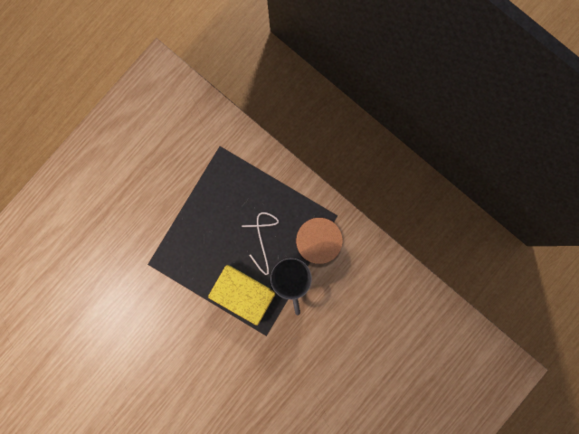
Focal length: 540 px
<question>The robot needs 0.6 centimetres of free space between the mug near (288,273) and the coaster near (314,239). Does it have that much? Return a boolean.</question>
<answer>True</answer>
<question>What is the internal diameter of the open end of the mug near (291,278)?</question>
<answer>7.2 centimetres.</answer>
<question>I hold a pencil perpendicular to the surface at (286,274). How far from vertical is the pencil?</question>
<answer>0 degrees.</answer>
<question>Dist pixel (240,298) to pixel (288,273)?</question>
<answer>10.8 centimetres.</answer>
